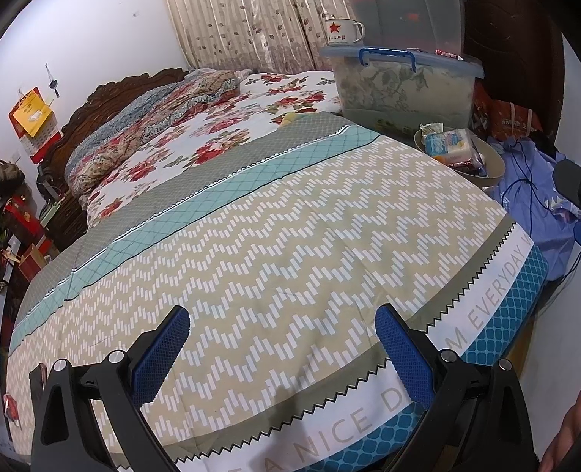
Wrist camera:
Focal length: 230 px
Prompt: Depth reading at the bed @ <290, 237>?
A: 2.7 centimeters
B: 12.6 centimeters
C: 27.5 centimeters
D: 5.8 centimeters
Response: C

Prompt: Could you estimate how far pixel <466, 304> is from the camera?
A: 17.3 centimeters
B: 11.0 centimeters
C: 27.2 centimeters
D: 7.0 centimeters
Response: A

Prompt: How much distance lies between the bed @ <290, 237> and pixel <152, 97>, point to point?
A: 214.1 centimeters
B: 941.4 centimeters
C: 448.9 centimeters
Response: A

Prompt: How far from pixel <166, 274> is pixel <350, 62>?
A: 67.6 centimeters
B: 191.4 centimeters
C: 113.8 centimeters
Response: A

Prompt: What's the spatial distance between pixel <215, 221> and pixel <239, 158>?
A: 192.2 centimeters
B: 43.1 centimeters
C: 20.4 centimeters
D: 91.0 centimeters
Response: C

